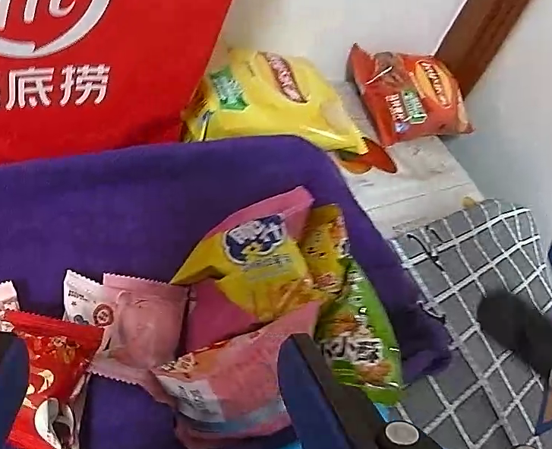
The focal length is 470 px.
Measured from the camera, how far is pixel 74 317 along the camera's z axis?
0.722ft

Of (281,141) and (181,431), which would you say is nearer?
(181,431)

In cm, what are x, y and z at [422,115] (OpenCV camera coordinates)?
(17.5, -12.3, 51.7)

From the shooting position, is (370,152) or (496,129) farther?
(496,129)

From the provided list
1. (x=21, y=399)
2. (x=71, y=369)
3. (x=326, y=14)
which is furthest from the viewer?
(x=326, y=14)

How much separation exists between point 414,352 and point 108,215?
0.730ft

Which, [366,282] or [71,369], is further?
[366,282]

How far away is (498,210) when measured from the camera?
0.51 m

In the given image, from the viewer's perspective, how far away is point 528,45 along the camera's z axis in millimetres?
544

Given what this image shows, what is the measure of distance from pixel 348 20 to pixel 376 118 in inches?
4.42

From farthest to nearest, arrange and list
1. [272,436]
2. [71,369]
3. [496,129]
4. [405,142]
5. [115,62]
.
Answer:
1. [496,129]
2. [405,142]
3. [115,62]
4. [272,436]
5. [71,369]

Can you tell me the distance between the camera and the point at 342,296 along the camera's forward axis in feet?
0.90

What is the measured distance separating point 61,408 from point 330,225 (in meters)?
0.18

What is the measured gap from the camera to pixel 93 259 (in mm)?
272

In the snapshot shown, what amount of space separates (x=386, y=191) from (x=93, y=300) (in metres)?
0.31

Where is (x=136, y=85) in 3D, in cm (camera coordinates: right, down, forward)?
(-8.2, -8.5, 26.4)

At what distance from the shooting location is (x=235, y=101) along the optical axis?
0.36 meters

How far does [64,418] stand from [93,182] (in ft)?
0.53

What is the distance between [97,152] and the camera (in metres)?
0.29

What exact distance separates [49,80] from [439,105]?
0.46 m

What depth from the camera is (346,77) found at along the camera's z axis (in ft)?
1.85

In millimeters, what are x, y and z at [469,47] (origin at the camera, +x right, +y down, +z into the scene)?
(287, -240, 590)

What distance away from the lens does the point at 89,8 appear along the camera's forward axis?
0.681 ft
